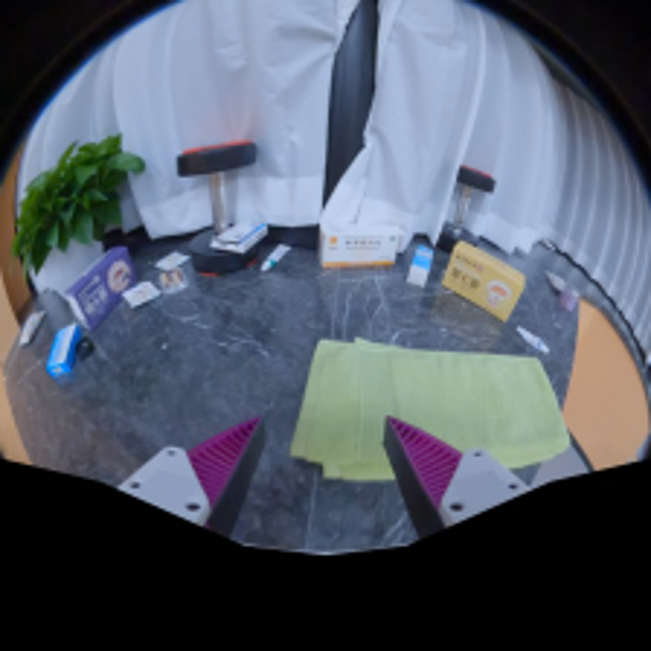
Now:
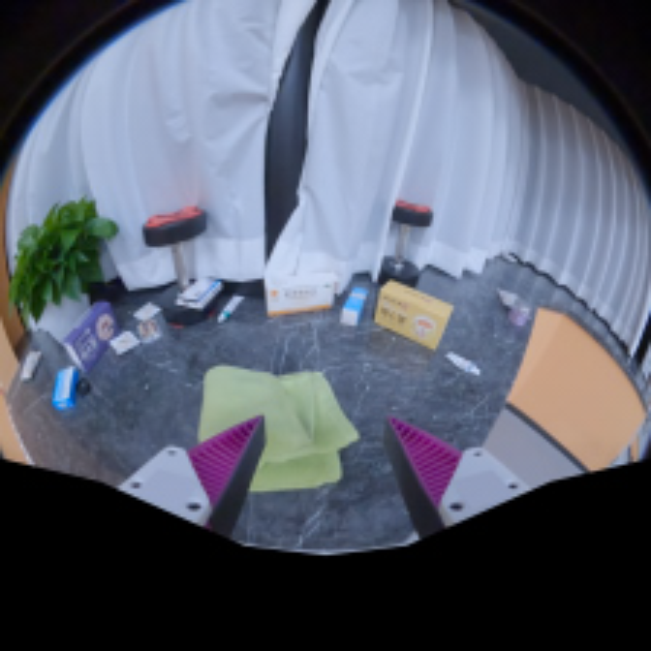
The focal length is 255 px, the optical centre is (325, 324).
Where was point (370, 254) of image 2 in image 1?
[431, 216]
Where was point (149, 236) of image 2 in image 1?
[184, 165]
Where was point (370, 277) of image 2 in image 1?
[428, 240]
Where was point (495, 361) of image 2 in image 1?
[556, 342]
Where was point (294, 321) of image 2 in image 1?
[354, 275]
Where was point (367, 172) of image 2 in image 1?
[440, 124]
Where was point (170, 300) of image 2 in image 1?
[202, 244]
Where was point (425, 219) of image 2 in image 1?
[489, 185]
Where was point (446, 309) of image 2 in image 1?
[519, 277]
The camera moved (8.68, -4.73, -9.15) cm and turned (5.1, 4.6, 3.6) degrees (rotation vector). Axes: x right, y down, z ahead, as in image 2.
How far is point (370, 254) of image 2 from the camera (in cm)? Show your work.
Same point in image 1: (431, 216)
Lens distortion: too large to triangulate
Estimated depth ~ 76.2 cm
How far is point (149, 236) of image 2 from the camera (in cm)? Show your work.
Same point in image 1: (184, 165)
Lens distortion: too large to triangulate
Estimated depth ~ 42.0 cm
